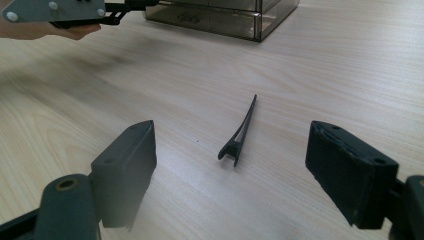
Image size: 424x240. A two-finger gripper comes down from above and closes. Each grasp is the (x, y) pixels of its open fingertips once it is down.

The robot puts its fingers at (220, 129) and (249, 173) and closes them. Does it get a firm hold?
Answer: No

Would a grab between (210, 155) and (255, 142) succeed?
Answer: No

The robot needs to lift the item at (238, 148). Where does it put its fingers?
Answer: [[217, 138], [257, 151]]

